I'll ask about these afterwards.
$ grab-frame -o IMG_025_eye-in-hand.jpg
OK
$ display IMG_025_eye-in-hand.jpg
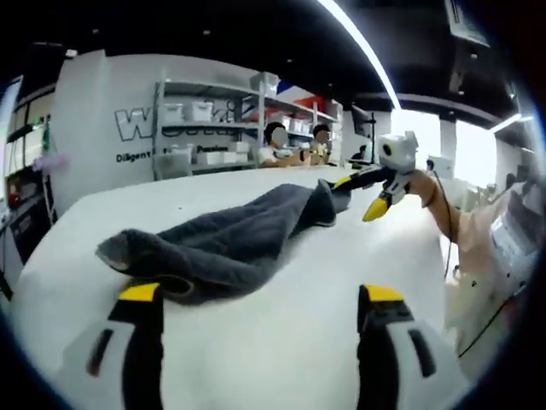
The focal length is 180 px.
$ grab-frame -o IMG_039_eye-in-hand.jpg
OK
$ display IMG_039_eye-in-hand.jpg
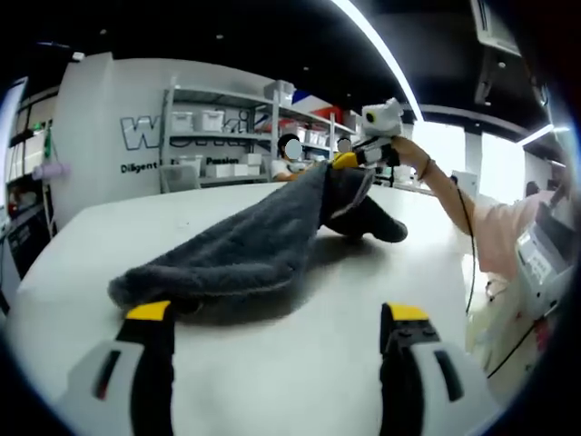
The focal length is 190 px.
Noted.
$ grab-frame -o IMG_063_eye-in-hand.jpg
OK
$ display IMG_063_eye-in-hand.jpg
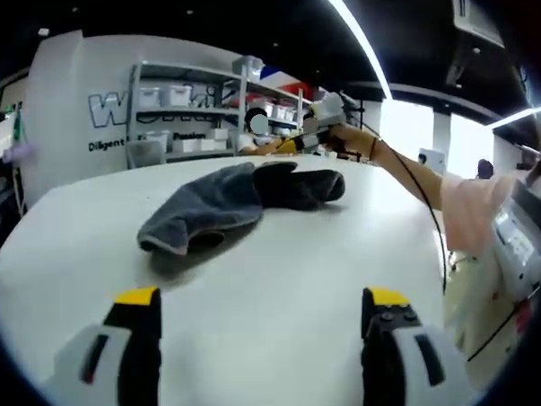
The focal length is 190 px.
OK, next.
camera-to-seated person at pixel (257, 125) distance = 173.2 cm
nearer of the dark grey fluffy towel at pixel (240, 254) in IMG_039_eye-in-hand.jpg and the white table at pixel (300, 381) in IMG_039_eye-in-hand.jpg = the white table
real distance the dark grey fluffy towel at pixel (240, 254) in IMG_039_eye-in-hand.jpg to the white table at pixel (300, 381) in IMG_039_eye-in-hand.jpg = 15.3 cm
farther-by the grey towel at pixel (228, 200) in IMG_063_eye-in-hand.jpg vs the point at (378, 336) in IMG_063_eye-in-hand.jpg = 27.0 cm
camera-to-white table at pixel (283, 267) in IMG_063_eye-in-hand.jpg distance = 22.0 cm
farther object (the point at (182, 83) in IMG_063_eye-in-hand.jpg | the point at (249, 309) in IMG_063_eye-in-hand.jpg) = the point at (182, 83) in IMG_063_eye-in-hand.jpg
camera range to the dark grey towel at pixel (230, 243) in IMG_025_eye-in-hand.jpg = 23.9 cm
